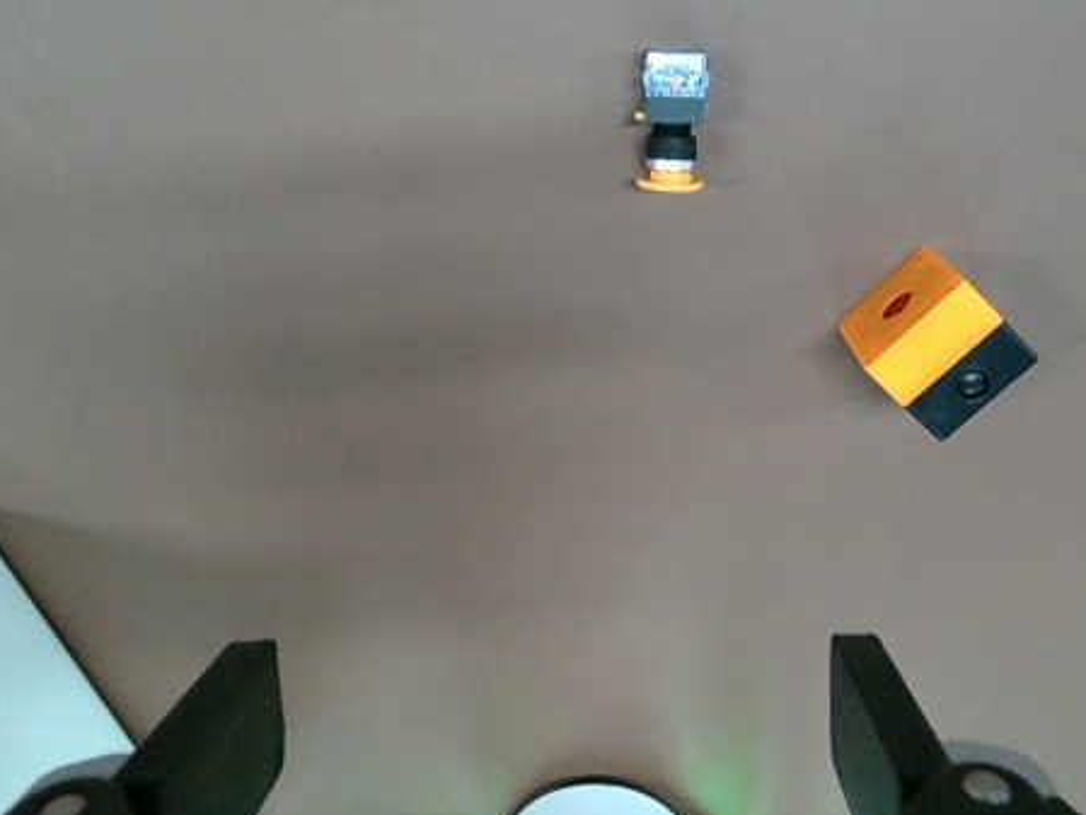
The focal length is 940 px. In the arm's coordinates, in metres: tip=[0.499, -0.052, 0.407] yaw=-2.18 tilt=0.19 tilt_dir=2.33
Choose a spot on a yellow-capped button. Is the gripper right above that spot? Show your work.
Yellow-capped button: pixel (673, 114)
Going straight down, the gripper lands at: (619, 204)
Error right in the image ≈ 0.031 m
Error up in the image ≈ 0.056 m
Image right, in the arm's axes = (cos(yaw), sin(yaw)) = (cos(-2.18), sin(-2.18)) = (-0.572, -0.820)
Image up, in the arm's axes = (-sin(yaw), cos(yaw)) = (0.820, -0.572)
Move = error right · image right + error up · image up = 0.031 · (-0.572, -0.820) + 0.056 · (0.820, -0.572) = (0.028, -0.057) m
New position = tip + move = (0.499, -0.052) + (0.028, -0.057) = (0.527, -0.109) m
Distance to move = √(0.028² + (-0.057)²) = 0.064 m
Lined up (within 0.02 m)? 0.064 ≥ 0.02, so no
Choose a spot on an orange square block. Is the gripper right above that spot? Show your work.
Orange square block: pixel (934, 337)
Going straight down, the gripper lands at: (619, 204)
Error right in the image ≈ 0.170 m
Error up in the image ≈ -0.058 m
Image right, in the arm's axes = (cos(yaw), sin(yaw)) = (cos(-2.18), sin(-2.18)) = (-0.572, -0.820)
Image up, in the arm's axes = (-sin(yaw), cos(yaw)) = (0.820, -0.572)
Move = error right · image right + error up · image up = 0.170 · (-0.572, -0.820) + (-0.058) · (0.820, -0.572) = (-0.145, -0.106) m
New position = tip + move = (0.499, -0.052) + (-0.145, -0.106) = (0.354, -0.158) m
Distance to move = √((-0.145)² + (-0.106)²) = 0.180 m
Lined up (within 0.02 m)? 0.180 ≥ 0.02, so no
